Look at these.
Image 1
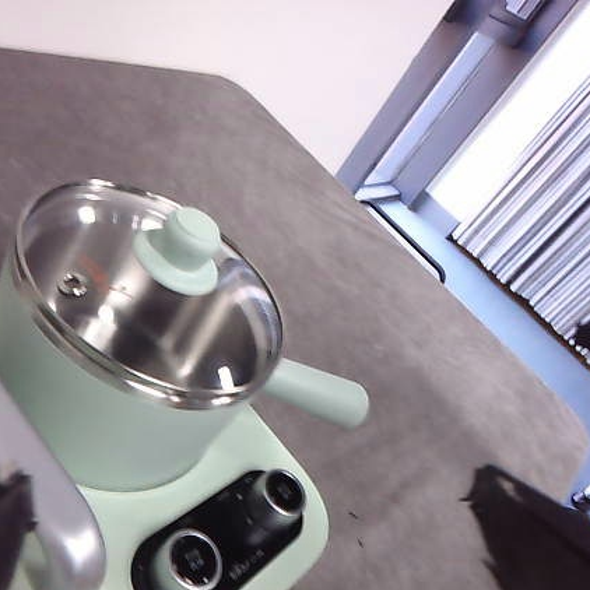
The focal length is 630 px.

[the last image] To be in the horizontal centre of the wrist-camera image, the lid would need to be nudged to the right.
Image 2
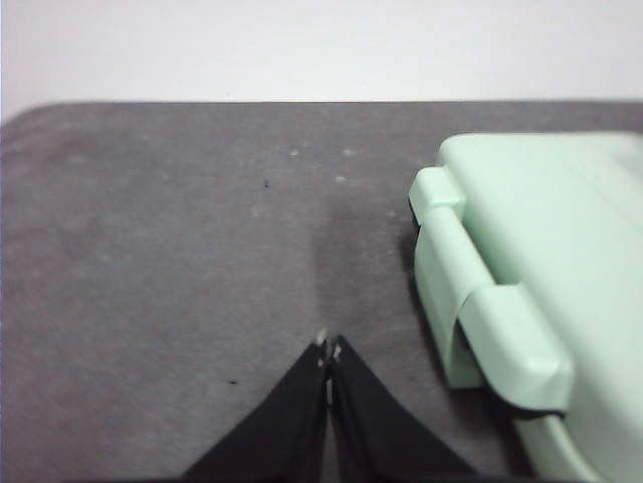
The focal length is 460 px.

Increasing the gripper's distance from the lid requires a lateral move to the left.
